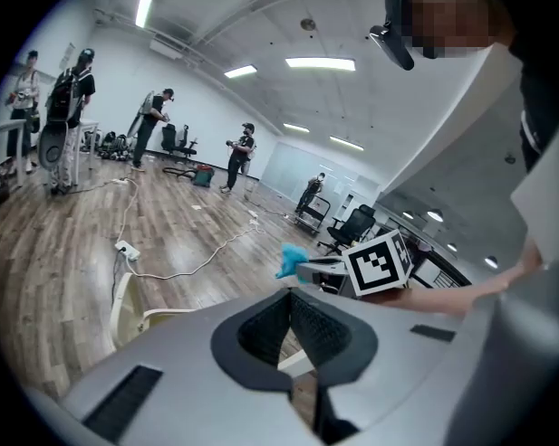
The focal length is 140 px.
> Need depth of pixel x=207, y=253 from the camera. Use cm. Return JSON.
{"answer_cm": 116}
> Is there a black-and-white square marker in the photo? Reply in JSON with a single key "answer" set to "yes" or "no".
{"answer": "yes"}
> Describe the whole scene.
The photo looks out over a gripper's dark jaws into a large, bright room with white walls, ceiling lights and a wood-look floor. Several people in caps stand around the room, some wearing backpacks, with office chairs and cables nearby. On the right, someone close to the camera has an arm near a device with a black-and-white square marker, and their face is blurred out.
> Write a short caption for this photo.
A gripper's-eye view of a large room with a wooden-look floor where several people are standing.
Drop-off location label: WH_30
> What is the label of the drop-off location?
WH_30
